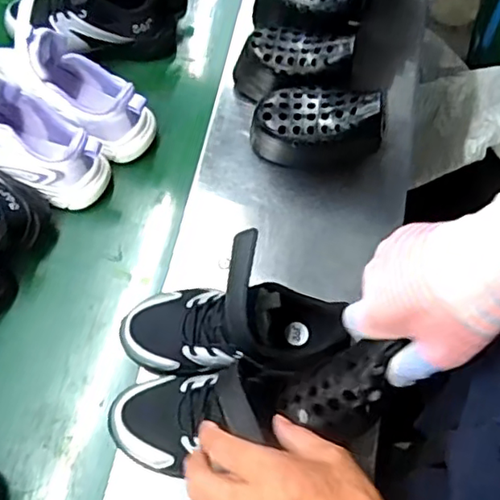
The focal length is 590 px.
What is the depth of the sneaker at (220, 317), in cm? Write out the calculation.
Opposite edges: (119, 335), (349, 335)
Physical span across the line of sight ≈ 20.6 cm
Span in pixels = 349 − 119 = 230 px
Depth = focal length × physical span ÷ span in pixels = 590 × 20.6 ÷ 230 = 52.8 cm
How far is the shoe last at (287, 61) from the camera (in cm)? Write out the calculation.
Opposite edges: (234, 67), (351, 67)
Physical span across the line of sight ≈ 13.2 cm
Span in pixels = 351 − 234 = 117 px
Depth = focal length × physical span ÷ span in pixels = 590 × 13.2 ÷ 117 = 66.6 cm
